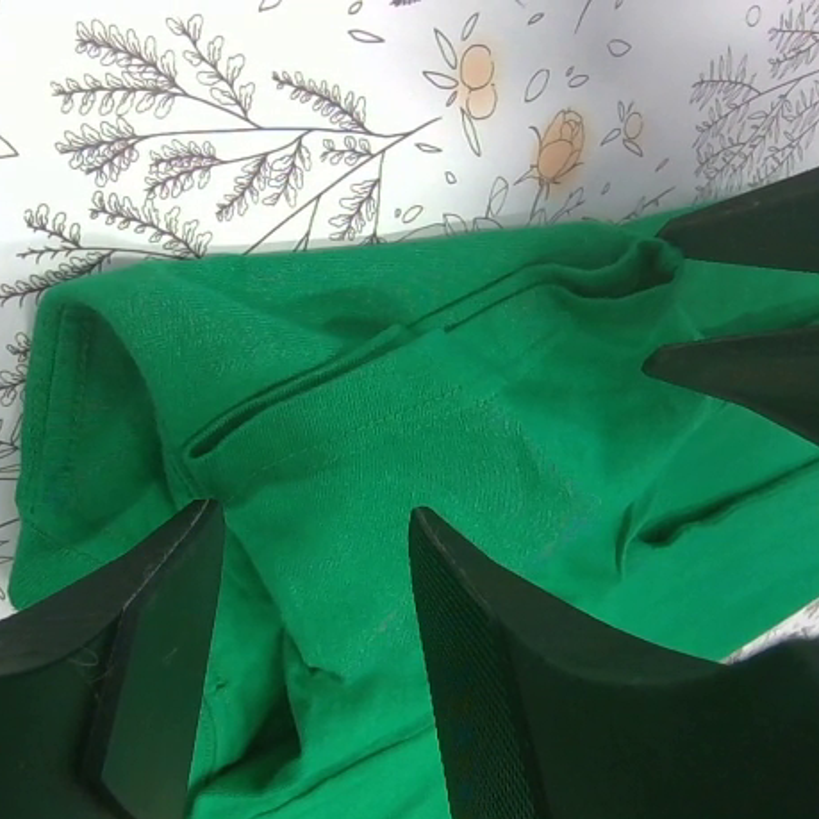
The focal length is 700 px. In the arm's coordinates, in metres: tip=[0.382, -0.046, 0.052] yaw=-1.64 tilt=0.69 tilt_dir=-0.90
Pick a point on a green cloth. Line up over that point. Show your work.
Green cloth: pixel (332, 391)
Going straight down, the gripper lands at: (281, 493)
Offset right in the picture ≈ 0.010 m
Offset up in the picture ≈ 0.024 m
Picture right, in the arm's axes = (cos(yaw), sin(yaw)) = (cos(-1.64), sin(-1.64)) = (-0.069, -0.998)
Picture up, in the arm's axes = (-sin(yaw), cos(yaw)) = (0.998, -0.069)
Move = offset right × picture right + offset up × picture up = 0.010 × (-0.069, -0.998) + 0.024 × (0.998, -0.069) = (0.023, -0.012) m
Goal = tip + move = (0.382, -0.046) + (0.023, -0.012) = (0.405, -0.058) m
Length of the move = √(0.023² + (-0.012)²) = 0.026 m
Lined up already (within 0.02 m)? 0.026 ≥ 0.02, so no
